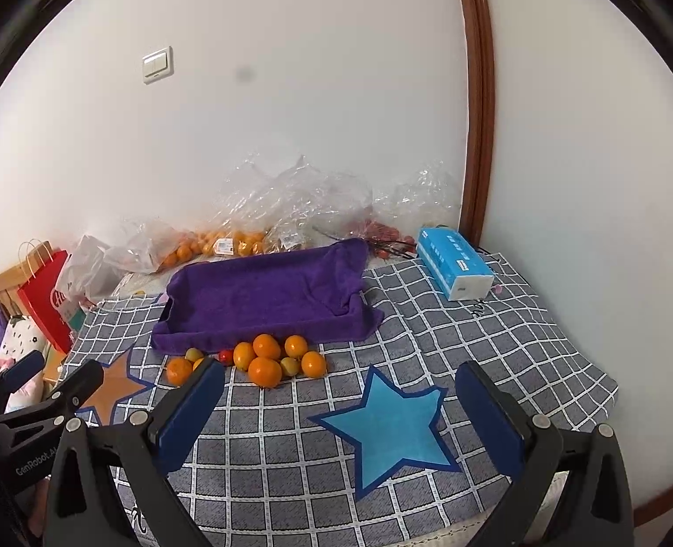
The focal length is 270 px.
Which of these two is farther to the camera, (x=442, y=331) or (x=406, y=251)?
(x=406, y=251)

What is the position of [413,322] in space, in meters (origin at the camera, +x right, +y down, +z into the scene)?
(0.117, 0.075, 0.399)

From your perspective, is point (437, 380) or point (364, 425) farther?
point (437, 380)

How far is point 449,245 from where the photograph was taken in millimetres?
463

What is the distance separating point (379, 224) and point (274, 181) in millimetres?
262

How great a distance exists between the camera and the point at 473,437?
0.237m

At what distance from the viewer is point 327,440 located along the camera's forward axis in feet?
0.838

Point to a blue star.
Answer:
[392, 429]

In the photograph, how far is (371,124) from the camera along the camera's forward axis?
577 mm

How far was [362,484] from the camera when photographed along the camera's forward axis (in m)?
0.213

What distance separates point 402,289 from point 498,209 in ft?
1.248

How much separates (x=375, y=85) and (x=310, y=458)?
71.0 centimetres

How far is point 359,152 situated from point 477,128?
31.9 centimetres

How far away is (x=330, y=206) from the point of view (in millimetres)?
541

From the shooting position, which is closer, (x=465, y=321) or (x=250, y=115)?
(x=465, y=321)

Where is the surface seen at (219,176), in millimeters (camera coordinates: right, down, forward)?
(-290, -241, 600)

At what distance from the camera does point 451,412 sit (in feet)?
0.878

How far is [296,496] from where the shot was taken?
0.203 m
